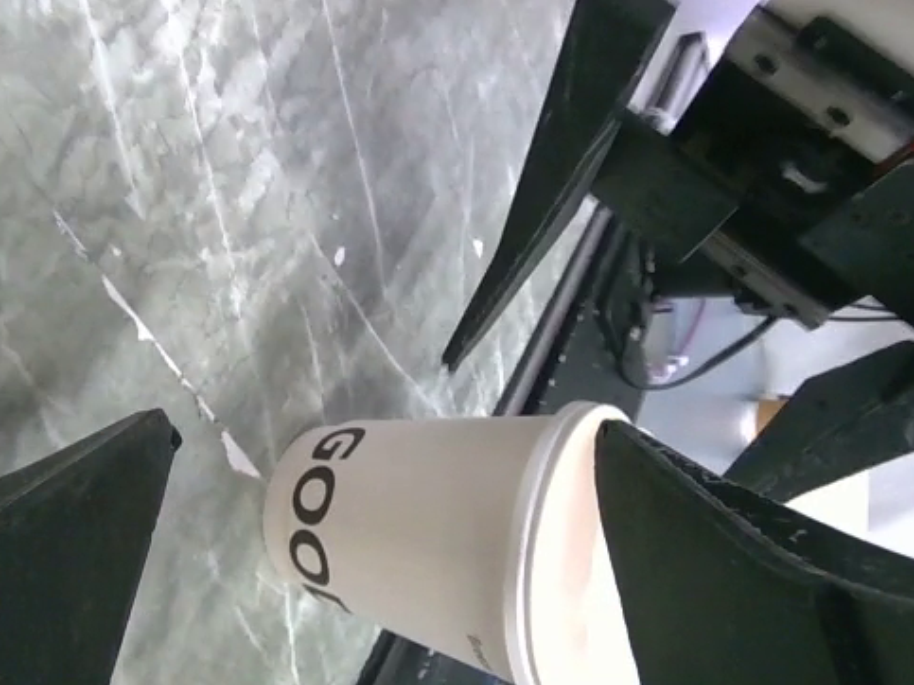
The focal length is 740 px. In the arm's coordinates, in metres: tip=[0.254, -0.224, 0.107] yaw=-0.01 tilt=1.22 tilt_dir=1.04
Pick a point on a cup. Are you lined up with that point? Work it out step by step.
Cup: pixel (451, 530)
Going straight down, the gripper lands at: (107, 419)
Gap right in the picture ≈ 0.054 m
Gap up in the picture ≈ -0.029 m
Picture right, in the arm's axes = (cos(yaw), sin(yaw)) = (cos(-0.01), sin(-0.01)) = (1.000, -0.010)
Picture up, in the arm's axes = (-sin(yaw), cos(yaw)) = (0.010, 1.000)
Move = gap right × picture right + gap up × picture up = 0.054 × (1.000, -0.010) + (-0.029) × (0.010, 1.000) = (0.054, -0.030) m
Goal = tip + move = (0.254, -0.224) + (0.054, -0.030) = (0.308, -0.254) m
Length of the move = √(0.054² + (-0.030)²) = 0.062 m
Lined up (within 0.02 m)? 0.062 ≥ 0.02, so no
